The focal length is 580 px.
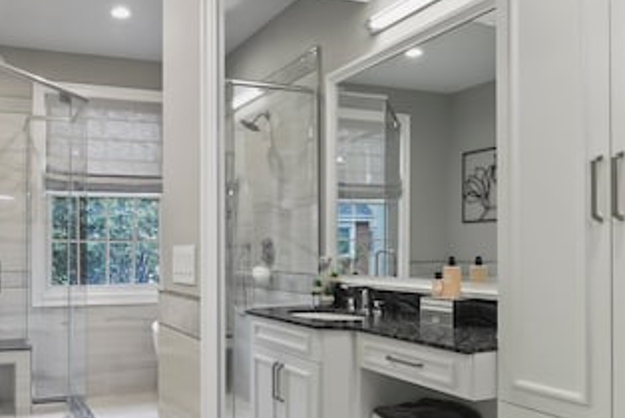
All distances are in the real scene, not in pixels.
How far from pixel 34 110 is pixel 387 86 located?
10.4 feet

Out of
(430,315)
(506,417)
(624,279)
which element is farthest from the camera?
(430,315)

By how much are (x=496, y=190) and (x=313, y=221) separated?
2.31 feet

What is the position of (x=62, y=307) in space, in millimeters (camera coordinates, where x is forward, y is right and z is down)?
(4140, -1916, 754)

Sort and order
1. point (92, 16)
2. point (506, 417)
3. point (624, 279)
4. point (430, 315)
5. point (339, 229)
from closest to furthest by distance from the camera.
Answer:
point (624, 279)
point (506, 417)
point (430, 315)
point (339, 229)
point (92, 16)

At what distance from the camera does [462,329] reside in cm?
150

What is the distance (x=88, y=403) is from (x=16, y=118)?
2.28 metres

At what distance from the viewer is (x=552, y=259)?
50.6 inches

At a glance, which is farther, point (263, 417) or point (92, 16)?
point (92, 16)

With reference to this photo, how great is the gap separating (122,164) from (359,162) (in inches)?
129

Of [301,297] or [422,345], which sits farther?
[301,297]

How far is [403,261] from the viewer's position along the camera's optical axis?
1.79m

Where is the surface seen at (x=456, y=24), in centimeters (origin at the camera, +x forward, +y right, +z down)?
(157, 33, -44)

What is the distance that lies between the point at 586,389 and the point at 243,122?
4.25ft

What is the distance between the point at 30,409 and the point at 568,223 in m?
3.72

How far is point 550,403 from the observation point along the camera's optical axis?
128 centimetres

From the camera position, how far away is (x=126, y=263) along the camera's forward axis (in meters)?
4.67

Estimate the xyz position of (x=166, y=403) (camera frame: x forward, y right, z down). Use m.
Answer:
(2.19, -0.58, 0.77)

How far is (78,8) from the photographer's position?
12.3 ft

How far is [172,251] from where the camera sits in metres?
2.18

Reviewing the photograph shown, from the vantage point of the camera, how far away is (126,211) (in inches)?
185

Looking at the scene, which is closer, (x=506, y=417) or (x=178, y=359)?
(x=506, y=417)

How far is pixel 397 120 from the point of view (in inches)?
71.0
